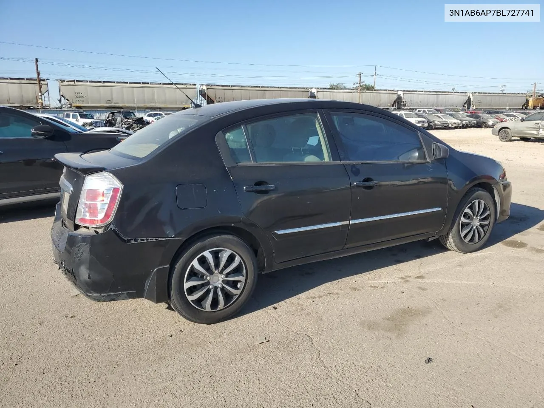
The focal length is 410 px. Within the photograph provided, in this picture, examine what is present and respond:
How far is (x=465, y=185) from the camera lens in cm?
427

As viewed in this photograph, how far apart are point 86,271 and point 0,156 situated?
13.4 feet

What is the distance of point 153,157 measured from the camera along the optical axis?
2934 mm

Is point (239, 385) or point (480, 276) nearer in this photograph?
point (239, 385)

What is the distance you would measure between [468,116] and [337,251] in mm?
39581

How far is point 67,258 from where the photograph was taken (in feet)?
9.49

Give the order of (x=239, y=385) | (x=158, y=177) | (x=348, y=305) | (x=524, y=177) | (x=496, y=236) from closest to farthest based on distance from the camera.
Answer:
(x=239, y=385), (x=158, y=177), (x=348, y=305), (x=496, y=236), (x=524, y=177)

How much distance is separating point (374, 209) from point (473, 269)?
52.3 inches

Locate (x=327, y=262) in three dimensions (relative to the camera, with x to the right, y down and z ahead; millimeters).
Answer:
(593, 620, 4355)

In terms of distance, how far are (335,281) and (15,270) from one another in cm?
318

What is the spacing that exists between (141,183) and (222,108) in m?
1.08

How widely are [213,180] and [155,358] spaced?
4.19 ft

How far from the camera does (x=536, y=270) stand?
13.4ft

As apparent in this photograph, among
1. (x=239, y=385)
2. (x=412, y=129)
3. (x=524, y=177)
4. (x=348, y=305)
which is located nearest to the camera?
(x=239, y=385)

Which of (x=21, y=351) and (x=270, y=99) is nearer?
(x=21, y=351)

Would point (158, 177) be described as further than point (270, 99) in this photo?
No

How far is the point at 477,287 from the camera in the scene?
3721 millimetres

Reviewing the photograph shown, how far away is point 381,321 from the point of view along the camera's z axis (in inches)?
123

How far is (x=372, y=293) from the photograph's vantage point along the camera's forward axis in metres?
3.61

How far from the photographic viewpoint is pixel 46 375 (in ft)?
8.25

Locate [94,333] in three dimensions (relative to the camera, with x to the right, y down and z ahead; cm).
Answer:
(-129, 94, 299)

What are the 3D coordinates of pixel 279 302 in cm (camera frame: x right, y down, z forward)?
(6, 83, 346)

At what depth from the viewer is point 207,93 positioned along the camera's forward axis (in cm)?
4203
